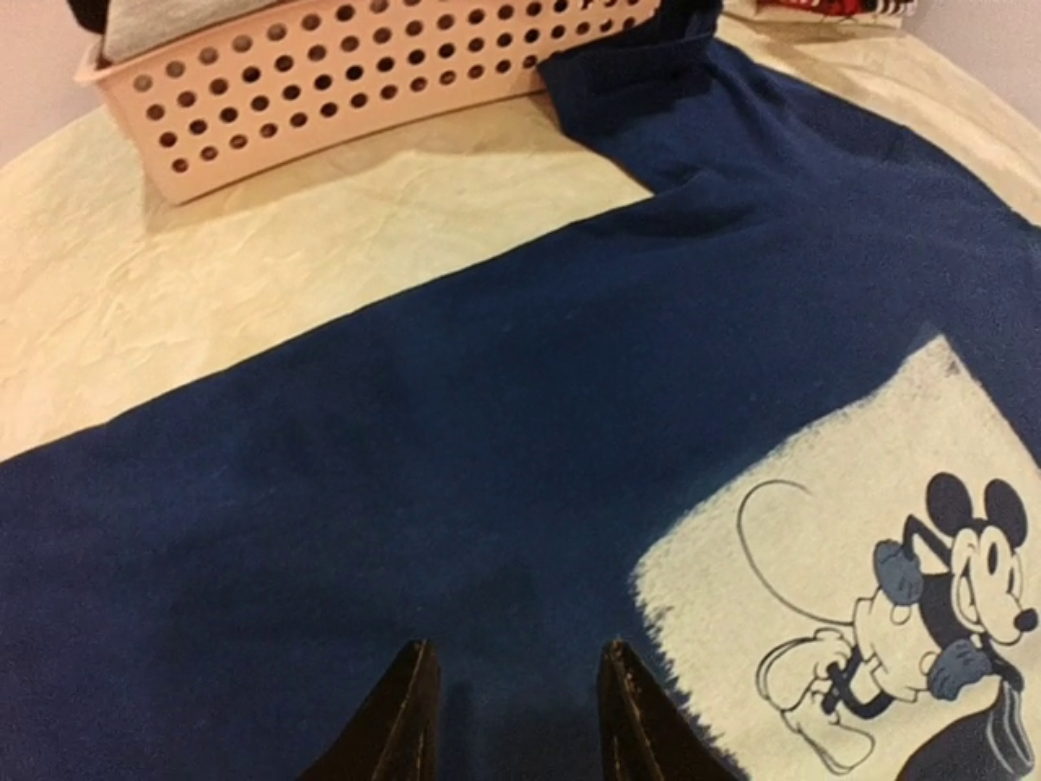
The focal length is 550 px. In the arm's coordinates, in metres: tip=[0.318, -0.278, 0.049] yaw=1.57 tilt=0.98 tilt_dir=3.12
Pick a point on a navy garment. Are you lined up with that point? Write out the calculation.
Navy garment: pixel (452, 467)
Where the gripper would land if lowered straight down: (513, 674)
Gap right in the picture ~ -0.018 m
Gap up in the picture ~ 0.059 m
Picture right, in the arm's axes = (cos(yaw), sin(yaw)) = (cos(1.57), sin(1.57)) = (0.001, 1.000)
Picture up, in the arm's axes = (-sin(yaw), cos(yaw)) = (-1.000, 0.001)
Move = gap right * picture right + gap up * picture up = -0.018 * (0.001, 1.000) + 0.059 * (-1.000, 0.001) = (-0.059, -0.018) m
Goal = tip + move = (0.318, -0.278) + (-0.059, -0.018) = (0.259, -0.296) m
Distance to move = sqrt((-0.059)**2 + (-0.018)**2) = 0.062 m
Lined up (within 0.02 m)? 0.062 >= 0.02, so no
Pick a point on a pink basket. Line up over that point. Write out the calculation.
Pink basket: pixel (283, 82)
Where the gripper would land if lowered straight down: (513, 674)
Gap right in the picture ~ -0.102 m
Gap up in the picture ~ 0.212 m
Picture right, in the arm's axes = (cos(yaw), sin(yaw)) = (cos(1.57), sin(1.57)) = (0.001, 1.000)
Picture up, in the arm's axes = (-sin(yaw), cos(yaw)) = (-1.000, 0.001)
Move = gap right * picture right + gap up * picture up = -0.102 * (0.001, 1.000) + 0.212 * (-1.000, 0.001) = (-0.212, -0.102) m
Goal = tip + move = (0.318, -0.278) + (-0.212, -0.102) = (0.106, -0.380) m
Distance to move = sqrt((-0.212)**2 + (-0.102)**2) = 0.235 m
Already lined up (within 0.02 m)? 0.235 >= 0.02, so no
